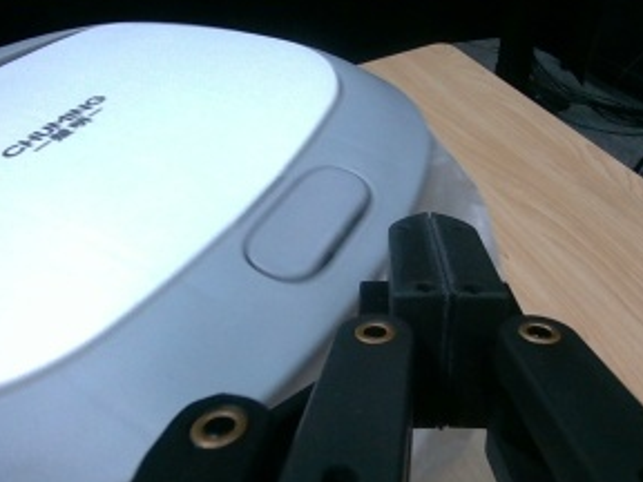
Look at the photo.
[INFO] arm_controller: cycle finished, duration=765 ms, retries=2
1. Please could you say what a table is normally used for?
Supporting things at a convenient height.
2. Let me know whether the spot at [181, 302] is farther from the camera than 6.7 centimeters. (Y/N)
Y
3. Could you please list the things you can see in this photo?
I can see a rounded grey and white lidded object marked CHUMING, a black gripper, a light wooden table, and some dark cables in the background.
4. The spot at [81, 451] or the oval button located at [304, 222]: which one is nearer the camera?
The spot at [81, 451]
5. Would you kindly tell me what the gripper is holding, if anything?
The gripper's jaws are closed together and do not appear to be holding anything.
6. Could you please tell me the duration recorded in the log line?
The recorded duration is 765 ms.
